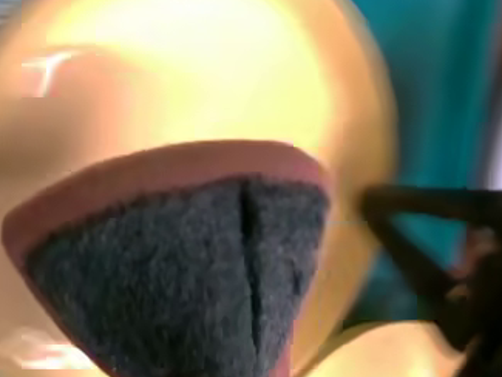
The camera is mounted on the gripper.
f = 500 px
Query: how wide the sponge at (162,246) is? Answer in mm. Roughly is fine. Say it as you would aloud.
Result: forty-nine millimetres
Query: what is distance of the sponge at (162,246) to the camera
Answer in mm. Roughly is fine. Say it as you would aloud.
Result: eighty-four millimetres
